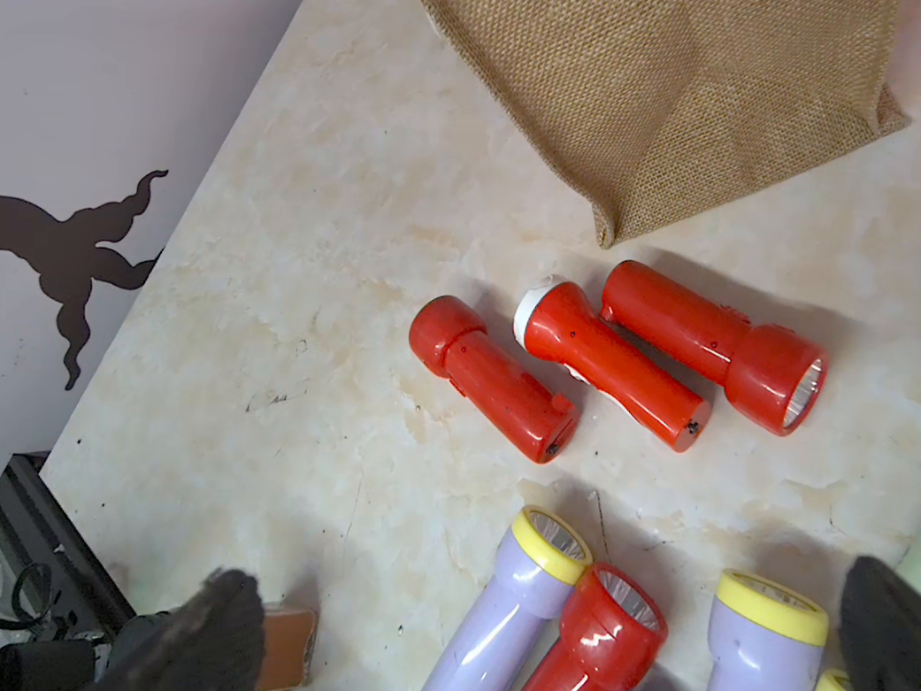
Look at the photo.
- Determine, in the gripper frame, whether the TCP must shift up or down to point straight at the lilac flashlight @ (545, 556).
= down
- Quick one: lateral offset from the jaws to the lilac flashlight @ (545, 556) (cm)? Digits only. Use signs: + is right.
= -0.4
